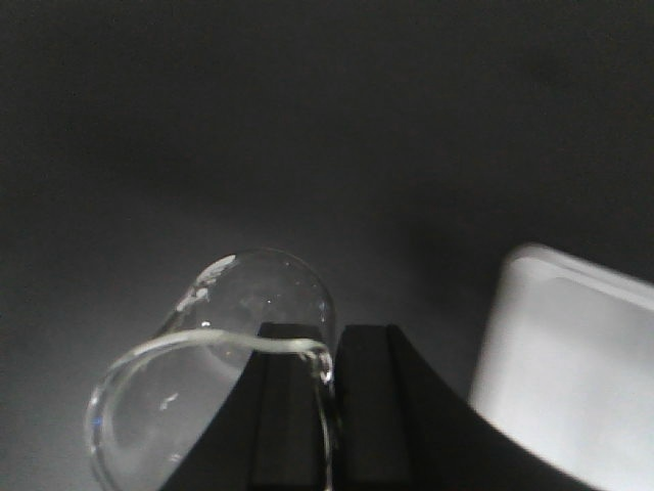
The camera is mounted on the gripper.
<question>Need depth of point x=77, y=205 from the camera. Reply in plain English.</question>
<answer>Maybe 326mm.</answer>
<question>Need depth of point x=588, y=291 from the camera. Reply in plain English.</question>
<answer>Maybe 262mm.</answer>
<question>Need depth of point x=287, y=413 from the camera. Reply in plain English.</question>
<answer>Maybe 84mm.</answer>
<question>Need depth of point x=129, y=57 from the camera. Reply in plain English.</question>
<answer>Maybe 337mm.</answer>
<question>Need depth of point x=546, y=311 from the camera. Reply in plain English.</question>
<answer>Maybe 263mm.</answer>
